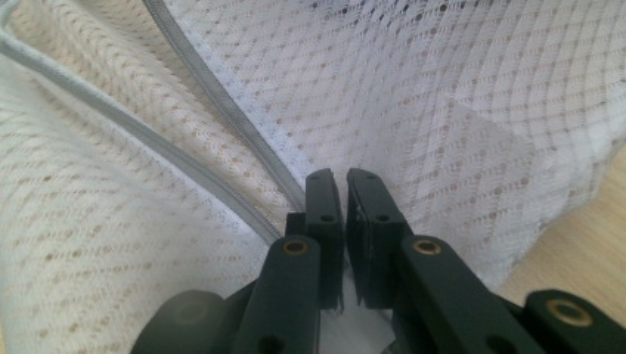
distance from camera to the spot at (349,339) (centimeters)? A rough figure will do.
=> 9 centimeters.
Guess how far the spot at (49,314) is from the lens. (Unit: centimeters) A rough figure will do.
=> The spot at (49,314) sits about 9 centimeters away.
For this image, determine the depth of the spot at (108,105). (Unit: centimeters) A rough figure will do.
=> Maybe 15 centimeters.
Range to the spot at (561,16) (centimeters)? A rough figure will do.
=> Close to 12 centimeters.
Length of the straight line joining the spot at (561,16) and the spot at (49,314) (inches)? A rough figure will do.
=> That's roughly 8 inches.
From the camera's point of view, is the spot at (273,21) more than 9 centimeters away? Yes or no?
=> yes
